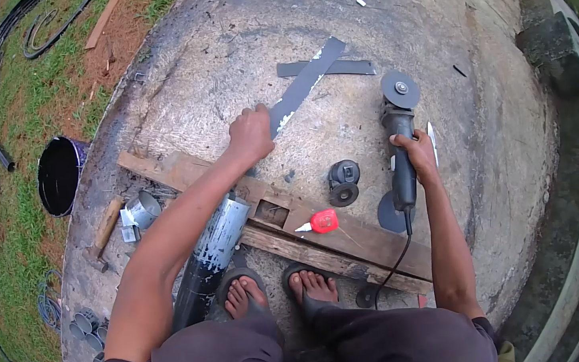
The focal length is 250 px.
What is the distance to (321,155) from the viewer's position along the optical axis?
51.1 centimetres

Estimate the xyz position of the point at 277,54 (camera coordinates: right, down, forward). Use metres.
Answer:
(-0.023, -0.284, 0.499)

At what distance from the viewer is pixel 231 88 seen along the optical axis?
19.45 inches

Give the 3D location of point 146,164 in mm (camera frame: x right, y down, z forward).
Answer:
(-279, -36, 425)

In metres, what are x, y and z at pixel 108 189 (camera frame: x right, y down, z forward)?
(-0.426, 0.012, 0.465)

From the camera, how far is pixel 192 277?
1.245ft

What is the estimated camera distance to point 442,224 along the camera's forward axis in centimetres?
35.3

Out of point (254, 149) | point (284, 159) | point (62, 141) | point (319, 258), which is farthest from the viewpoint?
point (62, 141)

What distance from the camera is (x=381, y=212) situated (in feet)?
1.700

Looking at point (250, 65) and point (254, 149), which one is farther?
point (250, 65)

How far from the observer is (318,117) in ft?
1.666

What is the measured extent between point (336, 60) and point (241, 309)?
1.901ft

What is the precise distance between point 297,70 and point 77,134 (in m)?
0.993

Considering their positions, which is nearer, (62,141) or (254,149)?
(254,149)

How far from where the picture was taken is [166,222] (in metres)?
0.270

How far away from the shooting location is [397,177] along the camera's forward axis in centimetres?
44.5

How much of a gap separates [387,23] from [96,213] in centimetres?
87.7

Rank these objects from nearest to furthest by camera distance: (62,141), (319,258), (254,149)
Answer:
(254,149) → (319,258) → (62,141)

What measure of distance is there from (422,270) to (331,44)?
0.545 metres

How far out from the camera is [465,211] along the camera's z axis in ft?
1.710

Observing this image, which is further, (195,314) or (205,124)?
(205,124)

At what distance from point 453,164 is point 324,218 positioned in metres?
0.377

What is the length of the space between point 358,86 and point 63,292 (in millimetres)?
978
